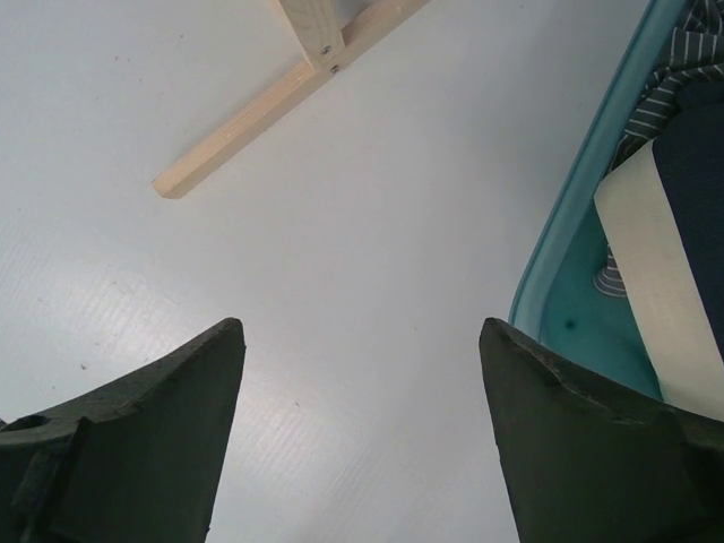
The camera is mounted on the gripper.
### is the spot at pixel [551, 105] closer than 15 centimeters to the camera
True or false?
false

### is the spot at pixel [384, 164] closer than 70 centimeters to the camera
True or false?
true

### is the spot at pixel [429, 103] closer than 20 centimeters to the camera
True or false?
false

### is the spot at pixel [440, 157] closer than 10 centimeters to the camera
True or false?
false

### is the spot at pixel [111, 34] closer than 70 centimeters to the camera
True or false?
true

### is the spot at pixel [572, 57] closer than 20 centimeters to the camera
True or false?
false

